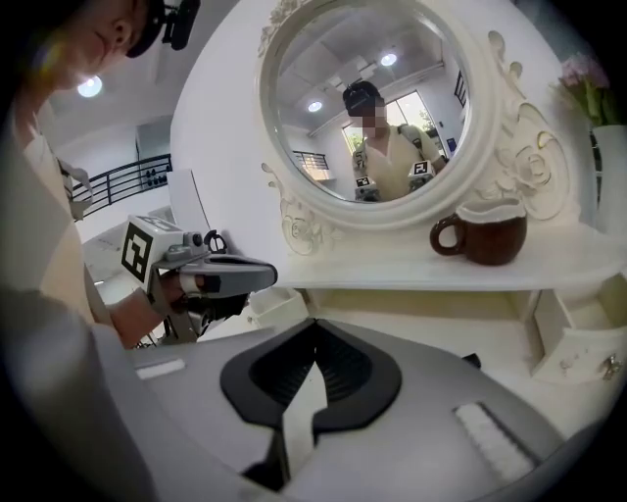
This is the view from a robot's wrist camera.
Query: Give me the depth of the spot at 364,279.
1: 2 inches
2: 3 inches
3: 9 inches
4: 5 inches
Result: 3: 9 inches
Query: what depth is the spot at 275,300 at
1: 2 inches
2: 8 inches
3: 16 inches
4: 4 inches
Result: 3: 16 inches
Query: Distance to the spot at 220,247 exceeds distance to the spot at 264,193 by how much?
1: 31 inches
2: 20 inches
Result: 2: 20 inches
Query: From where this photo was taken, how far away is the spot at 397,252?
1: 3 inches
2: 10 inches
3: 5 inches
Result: 2: 10 inches
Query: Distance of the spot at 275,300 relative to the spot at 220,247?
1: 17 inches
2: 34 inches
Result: 2: 34 inches
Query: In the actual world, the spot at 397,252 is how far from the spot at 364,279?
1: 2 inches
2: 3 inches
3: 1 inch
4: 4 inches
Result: 4: 4 inches
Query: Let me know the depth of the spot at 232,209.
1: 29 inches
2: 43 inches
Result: 1: 29 inches
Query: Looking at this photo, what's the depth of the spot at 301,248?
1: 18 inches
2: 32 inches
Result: 1: 18 inches
